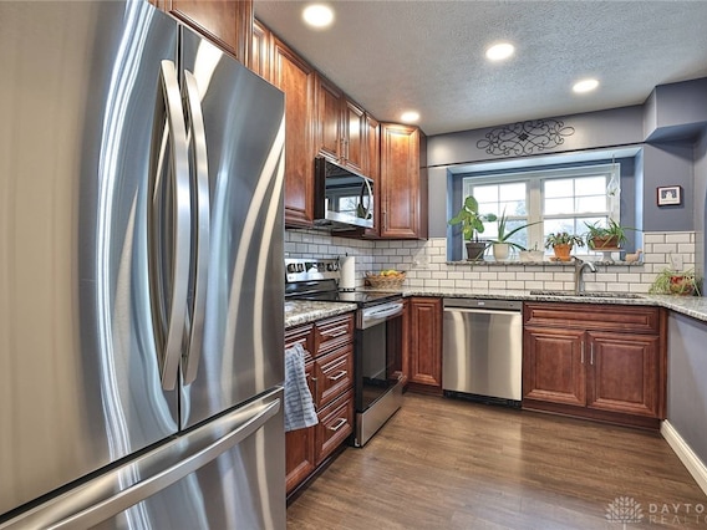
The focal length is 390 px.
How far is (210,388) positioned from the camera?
40.1 inches

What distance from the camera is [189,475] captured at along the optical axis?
0.95 m

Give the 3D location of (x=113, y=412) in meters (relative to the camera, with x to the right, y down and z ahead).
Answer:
(-0.48, 0.30, 0.78)

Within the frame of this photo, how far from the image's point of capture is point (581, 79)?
267 cm

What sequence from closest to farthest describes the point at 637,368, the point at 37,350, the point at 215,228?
the point at 37,350 → the point at 215,228 → the point at 637,368

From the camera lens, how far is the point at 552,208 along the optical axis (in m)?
3.70

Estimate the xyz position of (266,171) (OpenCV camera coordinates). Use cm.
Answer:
(-27, -30, 122)

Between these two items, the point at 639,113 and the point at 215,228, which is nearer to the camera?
the point at 215,228

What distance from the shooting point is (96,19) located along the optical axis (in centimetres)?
74

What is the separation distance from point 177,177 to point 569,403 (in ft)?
9.93

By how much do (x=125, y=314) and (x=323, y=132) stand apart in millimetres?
2106

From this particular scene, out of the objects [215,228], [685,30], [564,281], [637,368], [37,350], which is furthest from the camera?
[564,281]

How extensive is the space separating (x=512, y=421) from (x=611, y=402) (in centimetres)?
68

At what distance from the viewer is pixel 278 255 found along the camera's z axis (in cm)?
130

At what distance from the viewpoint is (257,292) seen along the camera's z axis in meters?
1.19

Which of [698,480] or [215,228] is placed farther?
[698,480]

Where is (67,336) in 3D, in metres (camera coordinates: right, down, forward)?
(-0.52, 0.13, 0.70)

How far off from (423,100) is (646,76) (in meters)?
1.46

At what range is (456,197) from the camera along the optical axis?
13.2 ft

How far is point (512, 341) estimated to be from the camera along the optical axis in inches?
117

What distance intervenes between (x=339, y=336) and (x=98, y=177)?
1.55 m

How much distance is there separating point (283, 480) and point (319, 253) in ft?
6.48

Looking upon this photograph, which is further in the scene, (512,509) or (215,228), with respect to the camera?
(512,509)
